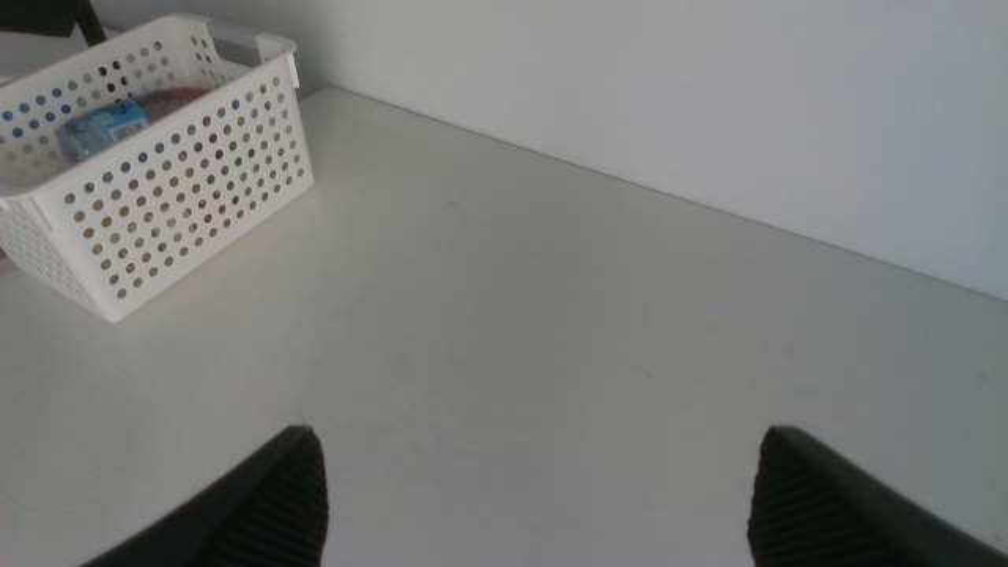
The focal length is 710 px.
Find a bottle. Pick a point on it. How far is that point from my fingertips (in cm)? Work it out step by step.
Where the fingertips would meet: at (537, 479), depth ≈ 11.9 cm
Bottle: at (100, 128), depth ≈ 64.2 cm
Forward = object depth - fingertip depth = 64.2 - 11.9 = 52.3 cm
Right of the fingertips ≈ -36.1 cm
Down from the fingertips ≈ -17.4 cm
Distance = √(forward² + right² + down²) = √(52.3² + (-36.1)² + (-17.4)²) = 65.9 cm
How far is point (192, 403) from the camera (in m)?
0.52
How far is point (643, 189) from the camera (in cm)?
69.4
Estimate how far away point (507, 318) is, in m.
0.57
